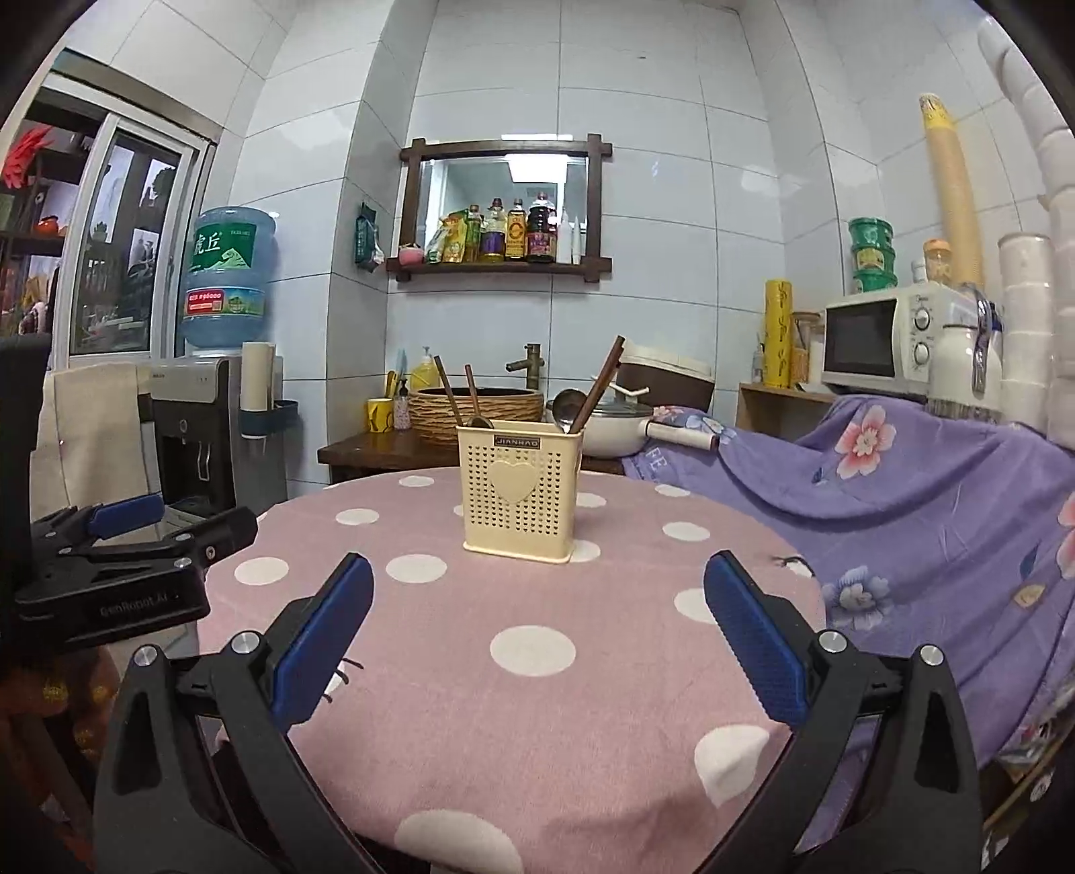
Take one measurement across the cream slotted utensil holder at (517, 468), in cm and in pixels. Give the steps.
Real size ≈ 13.4 cm
Edges: (462, 487), (576, 494)
Apparent size = √((576 − 462)² + (494 − 487)²) = 114 px
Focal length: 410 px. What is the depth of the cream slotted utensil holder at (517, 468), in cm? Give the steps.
Depth = focal length × real size ÷ apparent size = 410 × 13.4 ÷ 114 = 48.2 cm
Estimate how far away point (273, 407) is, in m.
0.889
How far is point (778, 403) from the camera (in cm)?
134.3
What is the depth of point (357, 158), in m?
0.971
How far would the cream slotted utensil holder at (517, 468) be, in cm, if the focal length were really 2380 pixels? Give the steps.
Depth = focal length × real size ÷ apparent size = 2380 × 13.4 ÷ 114 = 279.8 cm
